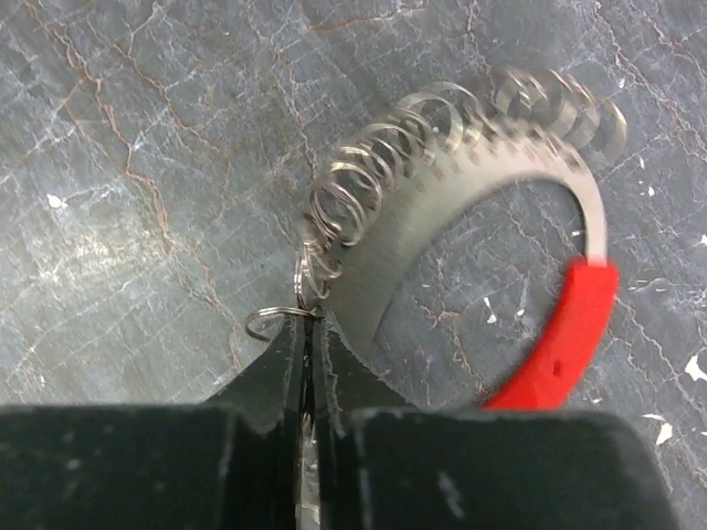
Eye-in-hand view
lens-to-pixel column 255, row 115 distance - 16.0 cm
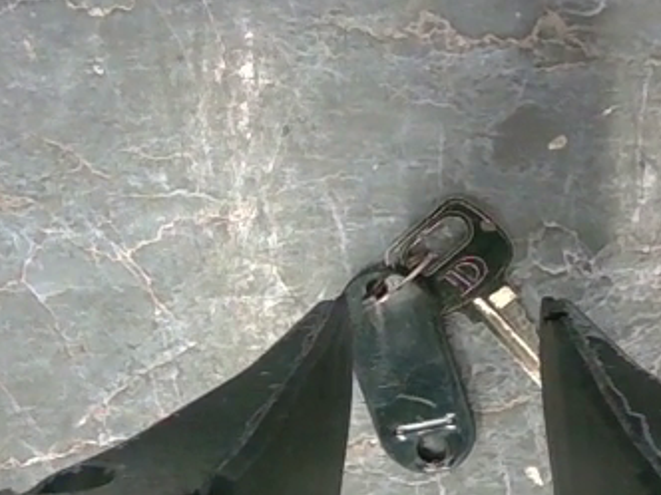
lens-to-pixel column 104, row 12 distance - 17.8 cm
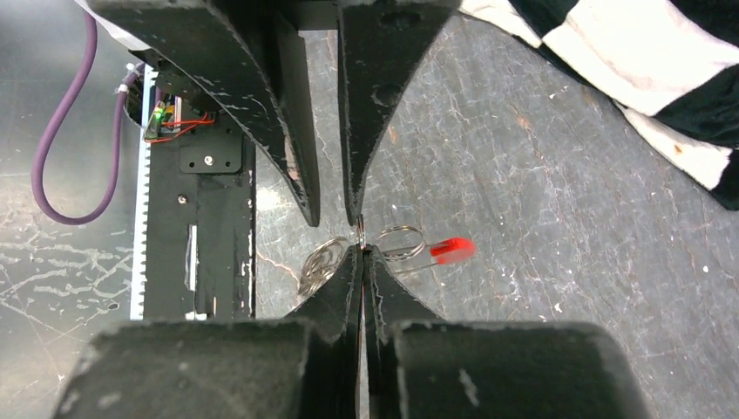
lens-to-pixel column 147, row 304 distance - 40.1 cm
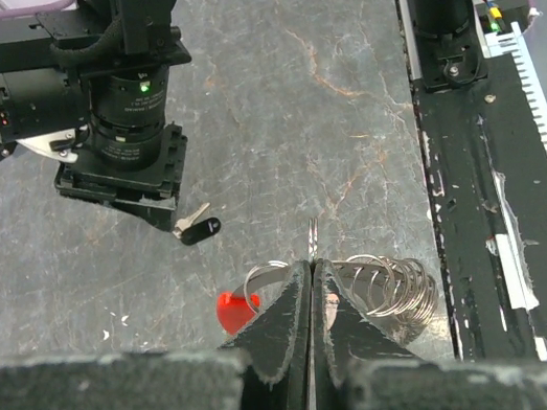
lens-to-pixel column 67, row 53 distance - 29.5 cm
